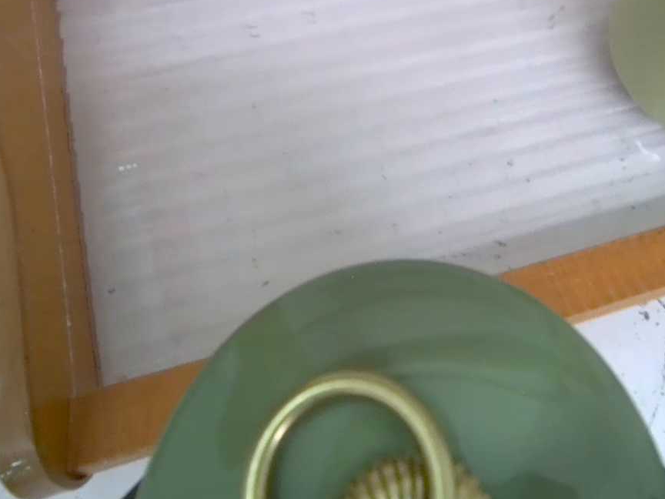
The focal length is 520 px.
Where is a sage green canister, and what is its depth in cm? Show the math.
Position in the image: (404, 399)
Opposite edges: (150, 464), (661, 464)
Size in pixels = 661 - 150 = 511 px
Real size ~ 6.8 cm
Distance = focal length * real size / size in pixels = 520 * 6.8 / 511 = 6.9 cm
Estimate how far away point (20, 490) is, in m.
0.129
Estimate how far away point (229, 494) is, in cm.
6.3
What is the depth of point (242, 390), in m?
0.068
